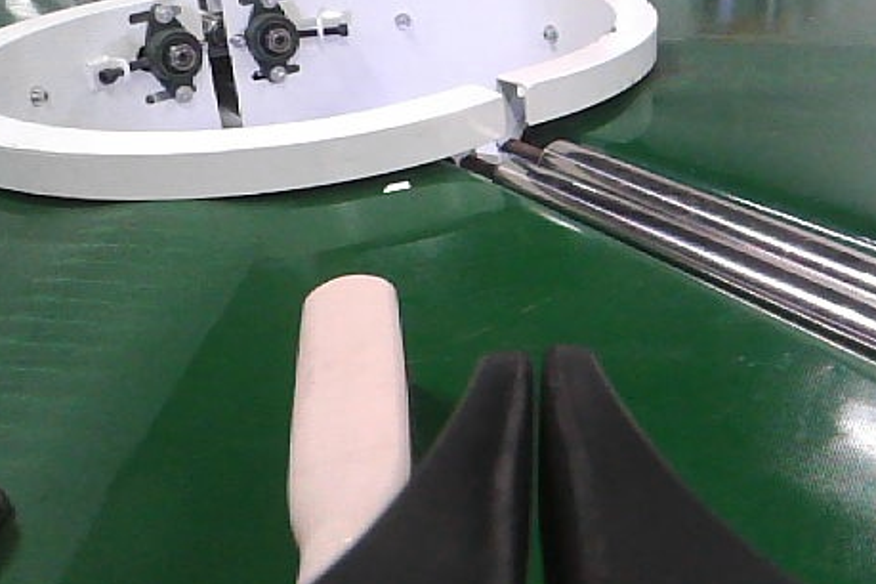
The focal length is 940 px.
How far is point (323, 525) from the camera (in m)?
0.26
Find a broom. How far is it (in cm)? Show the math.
Location: (348, 403)
Endpoints: (291, 434), (409, 434)
Span in the image = 409 − 291 = 118 px
Actual span ≈ 4.0 cm
Distance from the camera = focal length × actual span ÷ span in the image = 940 × 4.0 ÷ 118 = 31.9 cm
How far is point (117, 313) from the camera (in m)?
0.48
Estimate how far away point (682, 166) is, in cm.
65.3
